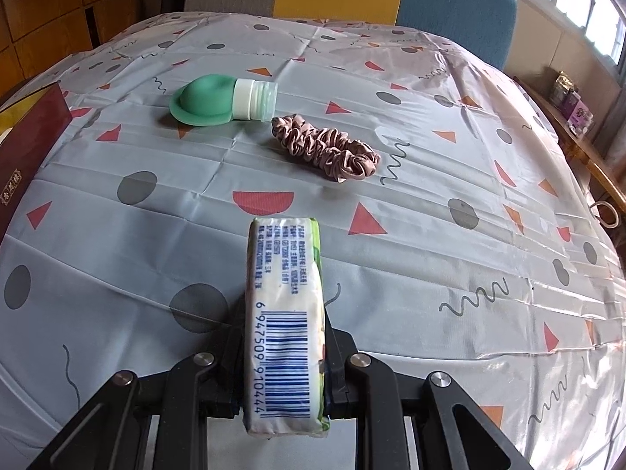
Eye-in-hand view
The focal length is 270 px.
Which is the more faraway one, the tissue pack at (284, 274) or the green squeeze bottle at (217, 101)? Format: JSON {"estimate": "green squeeze bottle"}
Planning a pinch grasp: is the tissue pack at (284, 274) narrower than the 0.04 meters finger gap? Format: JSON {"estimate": true}
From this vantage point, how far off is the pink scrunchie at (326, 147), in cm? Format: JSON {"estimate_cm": 18.1}
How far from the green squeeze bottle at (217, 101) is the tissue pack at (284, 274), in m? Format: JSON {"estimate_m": 0.162}
